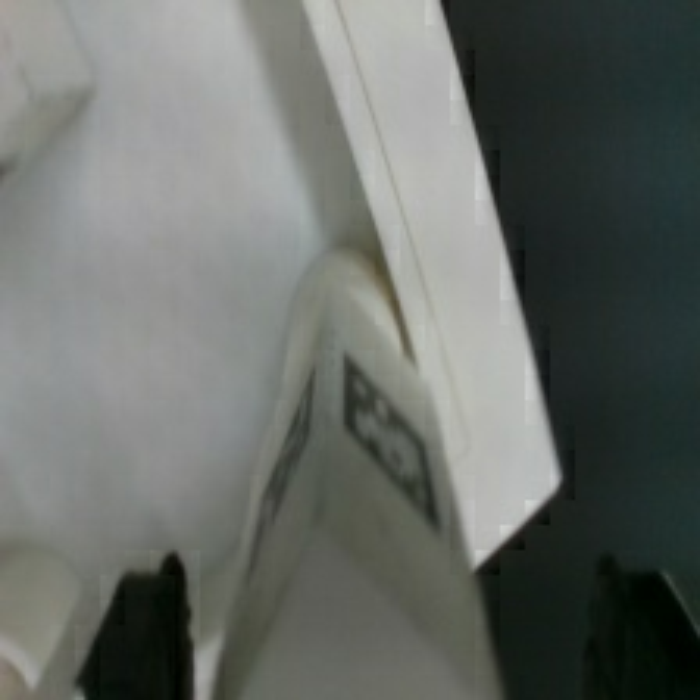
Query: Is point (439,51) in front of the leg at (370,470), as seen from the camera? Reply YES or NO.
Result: NO
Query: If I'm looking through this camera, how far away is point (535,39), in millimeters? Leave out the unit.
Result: 146
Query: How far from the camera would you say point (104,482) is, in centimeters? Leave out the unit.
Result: 15.9
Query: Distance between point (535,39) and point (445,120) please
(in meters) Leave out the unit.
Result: 0.046
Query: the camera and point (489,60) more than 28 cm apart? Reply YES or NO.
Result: NO
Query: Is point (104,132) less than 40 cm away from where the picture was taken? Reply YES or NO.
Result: YES
